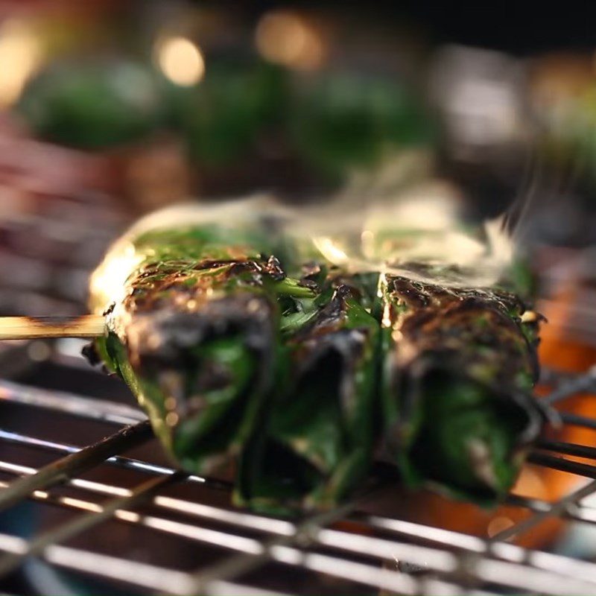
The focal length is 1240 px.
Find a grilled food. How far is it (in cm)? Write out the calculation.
Pixel: (314, 363)
Edges: (91, 296), (538, 430)
Size in the image = sqrt((538 - 91)^2 + (430 - 296)^2) = 467 px
Actual size: about 8.0 cm
Distance from the camera = focal length * actual size / size in the image = 1240 * 8.0 / 467 = 21.2 cm
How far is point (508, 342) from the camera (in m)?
0.213
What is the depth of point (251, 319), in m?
0.209
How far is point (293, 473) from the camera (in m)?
0.218
